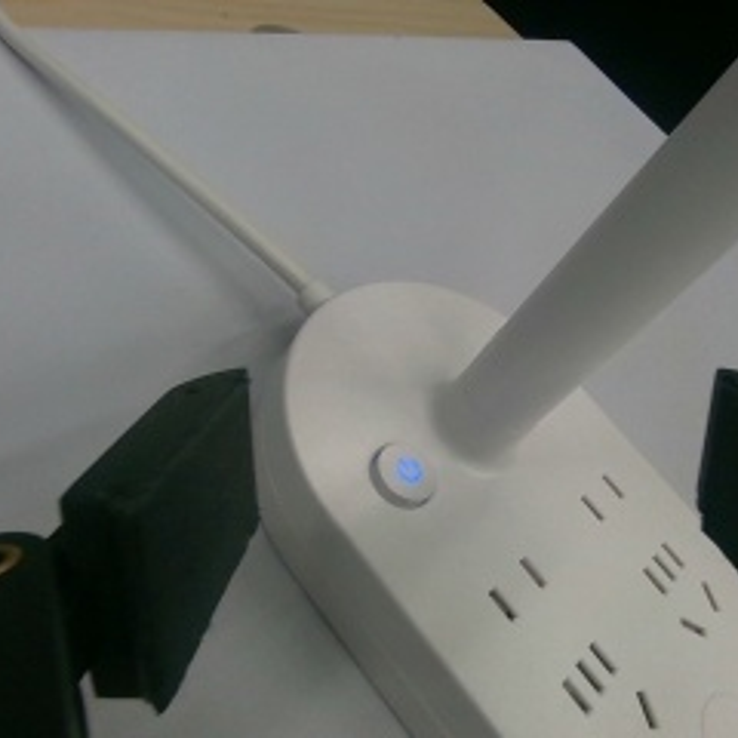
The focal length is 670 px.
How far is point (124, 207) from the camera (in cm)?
20.4
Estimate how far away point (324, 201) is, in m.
0.25
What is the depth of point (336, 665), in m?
0.15
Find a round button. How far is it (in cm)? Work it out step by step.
Location: (401, 468)
Endpoints: (378, 451), (426, 499)
Size in the image = √((426 - 378)² + (499 - 451)²) = 68 px
Actual size ≈ 1.5 cm
Distance = focal length × actual size / size in the image = 670 × 1.5 / 68 = 14.8 cm
